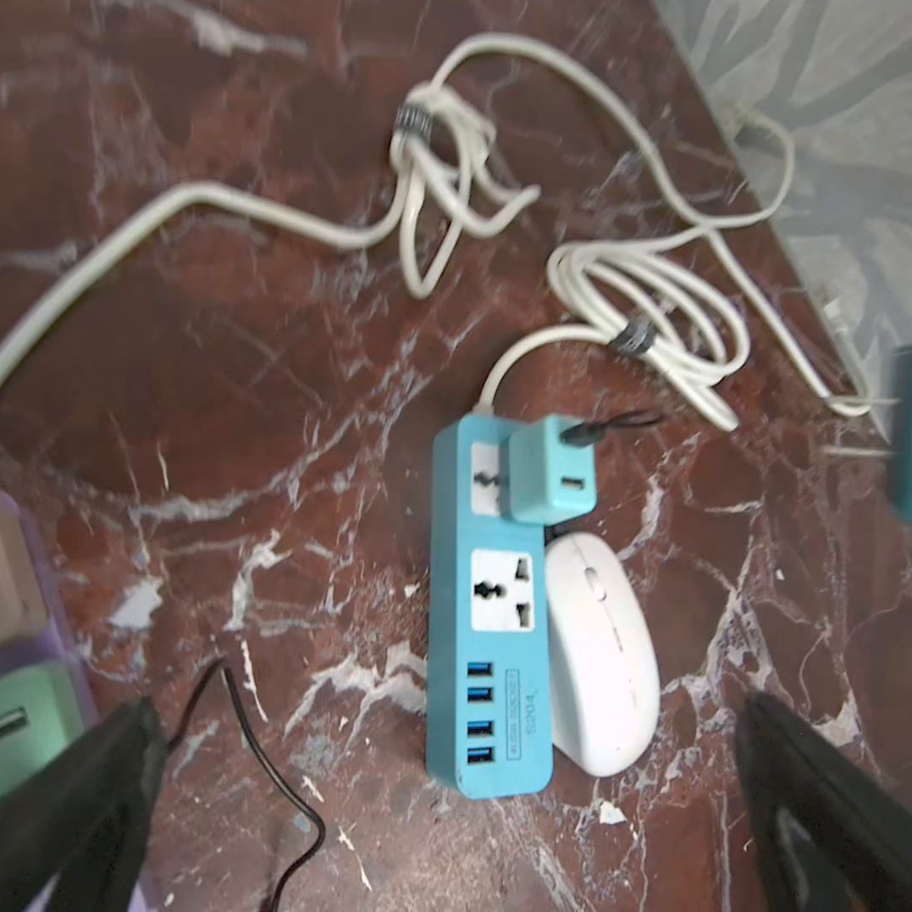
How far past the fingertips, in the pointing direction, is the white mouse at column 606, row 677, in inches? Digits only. 5.0
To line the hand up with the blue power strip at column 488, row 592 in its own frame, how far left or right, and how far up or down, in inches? 0.8 right, then 4.4 down
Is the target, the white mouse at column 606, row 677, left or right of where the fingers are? right
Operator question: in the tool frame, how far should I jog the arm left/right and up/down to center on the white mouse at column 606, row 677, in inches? 3.0 right, then 5.8 down
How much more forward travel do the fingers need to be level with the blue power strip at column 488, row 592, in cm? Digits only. 14.3
